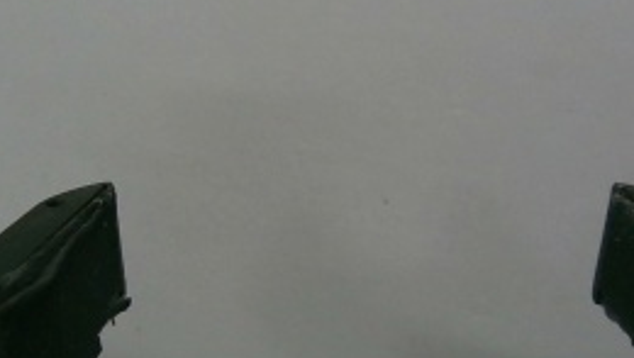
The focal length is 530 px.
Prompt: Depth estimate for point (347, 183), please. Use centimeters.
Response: Estimated at 15.6 centimeters.

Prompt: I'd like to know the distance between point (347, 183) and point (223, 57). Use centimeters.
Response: It comes to 6.6 centimeters.

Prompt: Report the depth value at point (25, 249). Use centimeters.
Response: Looks like 6.9 centimeters.

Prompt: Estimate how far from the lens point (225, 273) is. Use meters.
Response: 0.139 meters, roughly.

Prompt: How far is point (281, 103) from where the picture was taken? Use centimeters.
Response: I'd estimate 17.2 centimeters.

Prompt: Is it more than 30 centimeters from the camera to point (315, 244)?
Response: no

